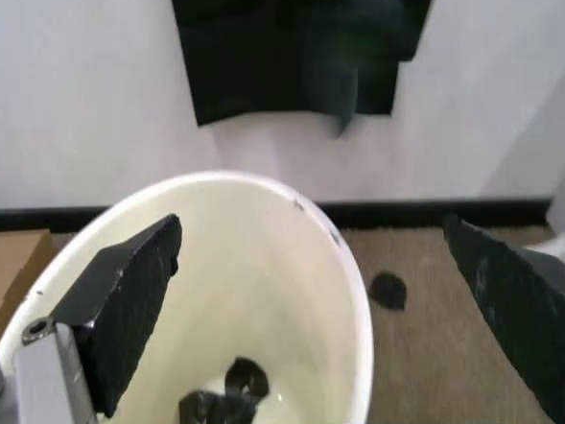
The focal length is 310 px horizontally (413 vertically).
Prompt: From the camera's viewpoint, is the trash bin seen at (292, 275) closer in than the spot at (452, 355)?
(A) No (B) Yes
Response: B

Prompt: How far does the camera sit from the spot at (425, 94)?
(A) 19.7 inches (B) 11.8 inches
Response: A

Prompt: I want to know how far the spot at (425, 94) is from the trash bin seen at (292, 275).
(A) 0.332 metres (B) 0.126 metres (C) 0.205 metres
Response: A

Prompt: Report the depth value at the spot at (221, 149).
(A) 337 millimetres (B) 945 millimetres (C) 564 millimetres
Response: C

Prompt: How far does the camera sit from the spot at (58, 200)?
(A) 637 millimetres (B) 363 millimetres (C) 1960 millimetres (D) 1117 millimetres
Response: A

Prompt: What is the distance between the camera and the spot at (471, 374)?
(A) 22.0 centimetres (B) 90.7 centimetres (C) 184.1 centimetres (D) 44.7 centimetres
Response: D

